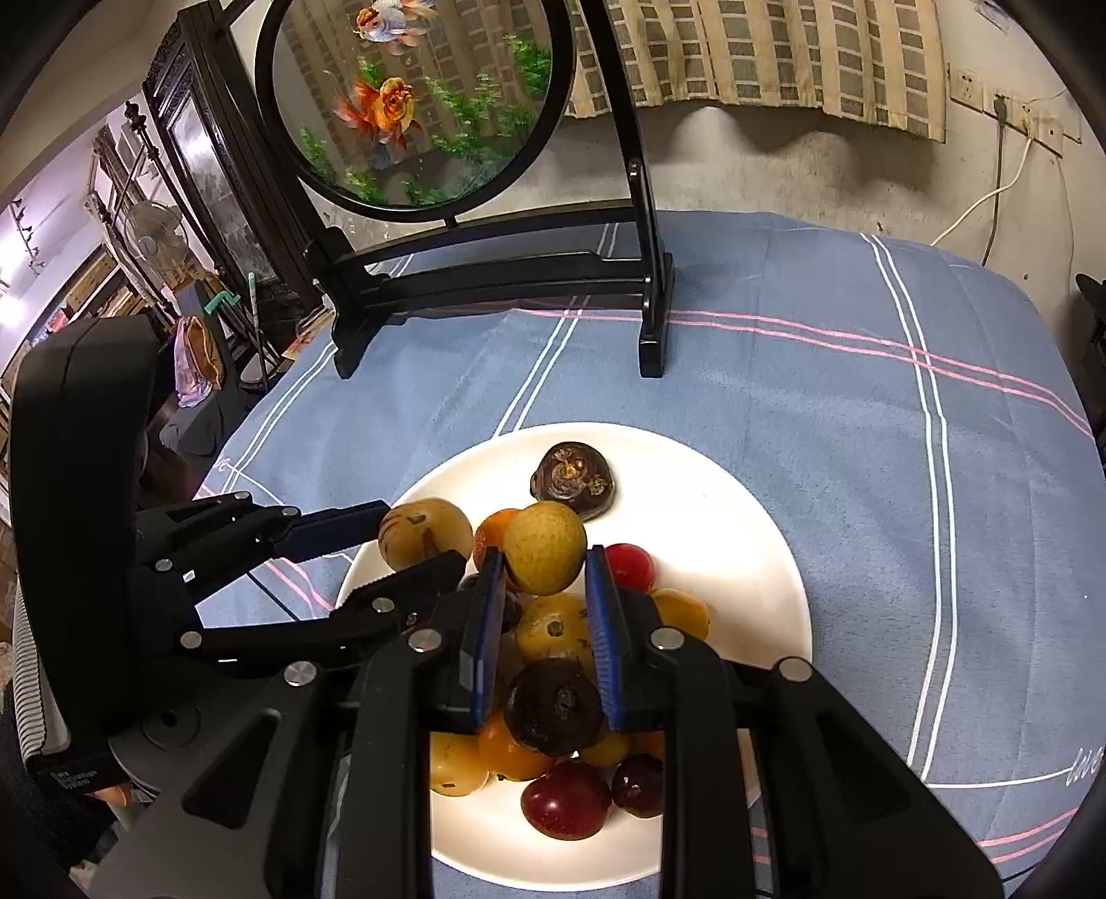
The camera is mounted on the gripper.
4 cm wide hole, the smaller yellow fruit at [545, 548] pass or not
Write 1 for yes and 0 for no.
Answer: 1
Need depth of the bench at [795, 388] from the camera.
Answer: 25.4 cm
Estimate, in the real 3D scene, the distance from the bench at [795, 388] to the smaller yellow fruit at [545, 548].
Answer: 23.2 cm
